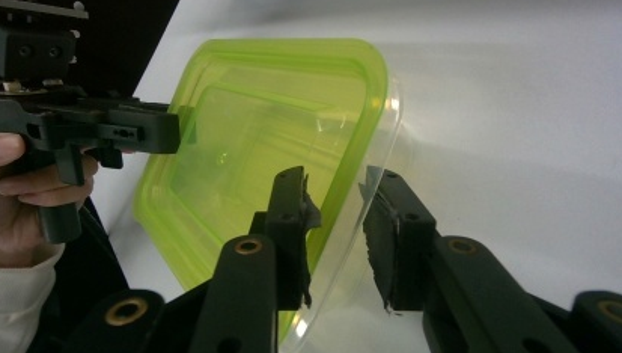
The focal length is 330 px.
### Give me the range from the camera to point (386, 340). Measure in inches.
Estimated at 4.9 inches.

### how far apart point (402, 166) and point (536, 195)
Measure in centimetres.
About 5.0 centimetres, straight-line.

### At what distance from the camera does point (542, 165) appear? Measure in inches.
Roughly 4.3 inches from the viewpoint.

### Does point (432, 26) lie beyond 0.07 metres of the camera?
yes

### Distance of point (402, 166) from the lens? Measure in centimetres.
Point (402, 166) sits about 14.3 centimetres away.

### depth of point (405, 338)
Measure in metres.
The camera is 0.120 metres from point (405, 338).

